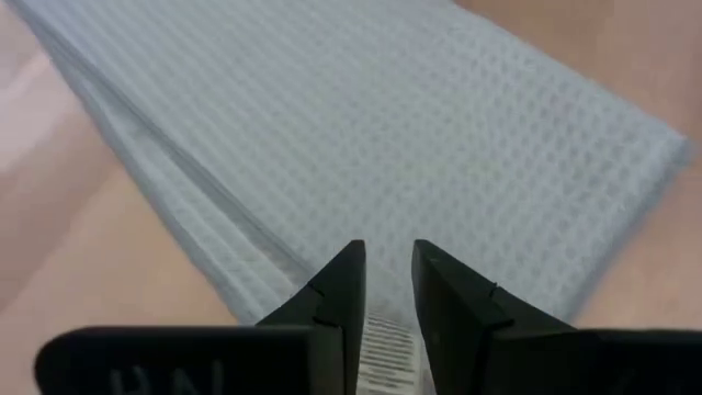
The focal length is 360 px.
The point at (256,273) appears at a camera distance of 15.8 cm.
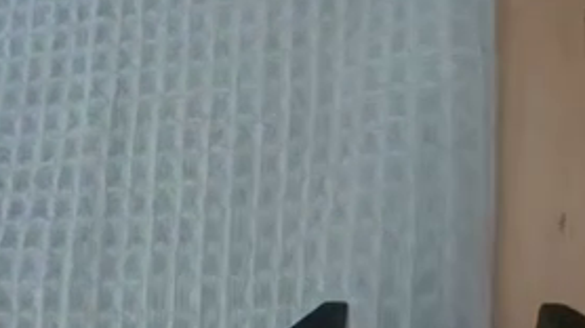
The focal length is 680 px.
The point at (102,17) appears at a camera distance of 20.7 cm.
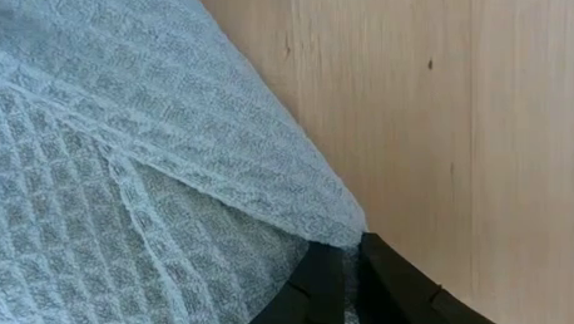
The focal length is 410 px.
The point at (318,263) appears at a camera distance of 8.1 cm.
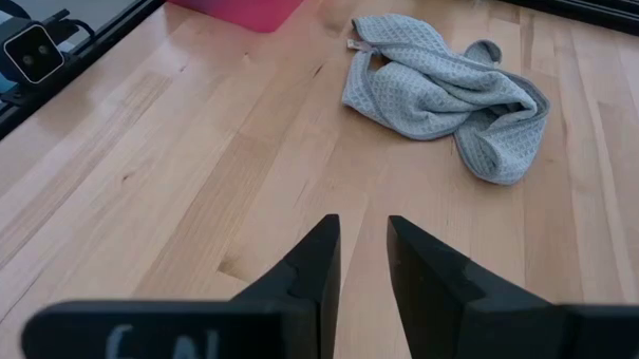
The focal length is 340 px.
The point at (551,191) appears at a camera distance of 32.6 cm.
